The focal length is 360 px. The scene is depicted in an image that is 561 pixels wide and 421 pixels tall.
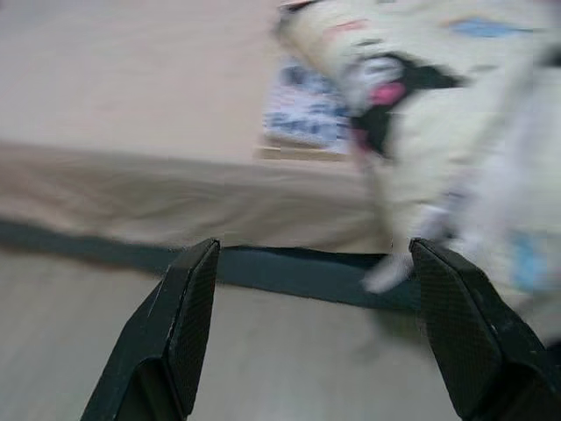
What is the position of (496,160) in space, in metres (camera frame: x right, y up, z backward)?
(0.277, 0.058, -0.456)

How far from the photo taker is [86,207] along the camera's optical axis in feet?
2.627

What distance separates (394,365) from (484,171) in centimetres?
53.0

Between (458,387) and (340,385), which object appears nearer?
(458,387)

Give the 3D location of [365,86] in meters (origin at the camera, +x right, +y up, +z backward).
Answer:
(0.132, 0.186, -0.553)

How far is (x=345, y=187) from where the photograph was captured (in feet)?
1.911

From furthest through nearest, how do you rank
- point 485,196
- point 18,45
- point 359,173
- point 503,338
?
1. point 18,45
2. point 359,173
3. point 485,196
4. point 503,338

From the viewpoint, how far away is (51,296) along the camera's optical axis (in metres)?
0.915

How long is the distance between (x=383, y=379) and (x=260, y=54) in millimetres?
780

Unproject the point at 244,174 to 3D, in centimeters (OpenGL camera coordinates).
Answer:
(-6.2, 5.3, -61.4)

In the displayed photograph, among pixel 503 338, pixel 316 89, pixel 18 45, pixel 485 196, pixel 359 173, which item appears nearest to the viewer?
pixel 503 338

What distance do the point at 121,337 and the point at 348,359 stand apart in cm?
82.8

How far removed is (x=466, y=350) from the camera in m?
0.078

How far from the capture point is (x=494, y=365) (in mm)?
68

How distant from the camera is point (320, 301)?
2.921 feet

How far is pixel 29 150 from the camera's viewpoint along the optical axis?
739mm

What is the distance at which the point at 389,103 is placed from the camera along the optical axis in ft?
1.704

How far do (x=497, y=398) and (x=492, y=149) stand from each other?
46.4 cm

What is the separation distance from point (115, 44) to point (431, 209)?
84.4 cm

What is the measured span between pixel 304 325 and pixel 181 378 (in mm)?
826

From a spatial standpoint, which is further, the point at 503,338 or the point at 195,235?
the point at 195,235

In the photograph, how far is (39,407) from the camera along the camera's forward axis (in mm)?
765

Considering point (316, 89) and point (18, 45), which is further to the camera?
point (18, 45)
